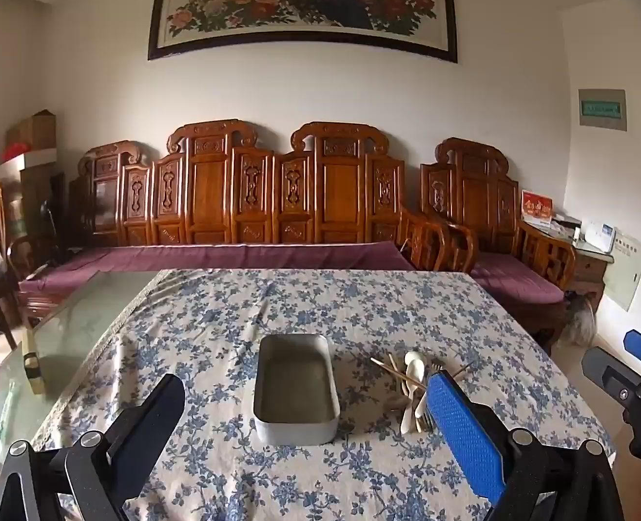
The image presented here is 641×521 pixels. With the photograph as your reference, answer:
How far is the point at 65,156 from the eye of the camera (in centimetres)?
141.3

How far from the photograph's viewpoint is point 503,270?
4.245ft

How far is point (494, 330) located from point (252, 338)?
23.47 inches

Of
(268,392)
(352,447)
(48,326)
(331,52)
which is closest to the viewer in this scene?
(352,447)

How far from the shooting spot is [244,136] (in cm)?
148.6

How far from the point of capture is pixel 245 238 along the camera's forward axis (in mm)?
1575

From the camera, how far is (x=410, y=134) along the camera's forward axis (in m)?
1.555

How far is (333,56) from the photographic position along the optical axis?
4.584 ft

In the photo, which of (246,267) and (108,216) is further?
(108,216)

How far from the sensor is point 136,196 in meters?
1.503

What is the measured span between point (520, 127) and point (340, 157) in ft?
4.148

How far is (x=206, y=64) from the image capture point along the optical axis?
1.364m

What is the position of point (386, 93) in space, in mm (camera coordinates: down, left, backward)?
(-943, -375, -1477)

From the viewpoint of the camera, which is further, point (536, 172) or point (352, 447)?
point (536, 172)

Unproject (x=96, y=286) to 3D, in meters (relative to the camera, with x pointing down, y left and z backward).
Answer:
(0.068, 0.739, -0.790)

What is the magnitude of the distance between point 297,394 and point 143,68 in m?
1.952

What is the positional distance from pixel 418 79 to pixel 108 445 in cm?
188.6

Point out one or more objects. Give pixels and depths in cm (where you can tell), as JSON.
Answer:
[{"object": "glass-topped table", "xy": [77, 320]}, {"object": "empty grey metal box", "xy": [297, 390], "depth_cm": 47.5}, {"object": "carved wooden sofa", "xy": [258, 203], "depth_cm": 154.9}, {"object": "tablecloth", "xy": [355, 310], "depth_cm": 74.0}]
